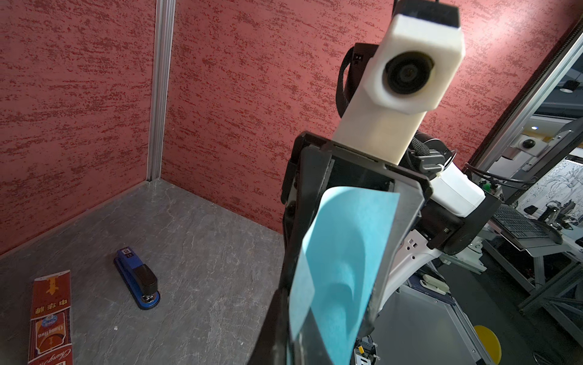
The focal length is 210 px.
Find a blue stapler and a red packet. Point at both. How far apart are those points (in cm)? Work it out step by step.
Blue stapler: pixel (138, 276), depth: about 43.9 cm
Red packet: pixel (49, 346), depth: about 33.6 cm
Gap across the image: about 9.5 cm
Depth gap = 43.9 - 33.6 = 10.3 cm
Straight-line distance = sqrt(gap across the image^2 + depth gap^2) = sqrt(9.5^2 + 10.3^2) = 14.0 cm
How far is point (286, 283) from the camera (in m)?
0.092
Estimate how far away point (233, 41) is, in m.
0.618
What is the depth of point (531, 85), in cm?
54.1
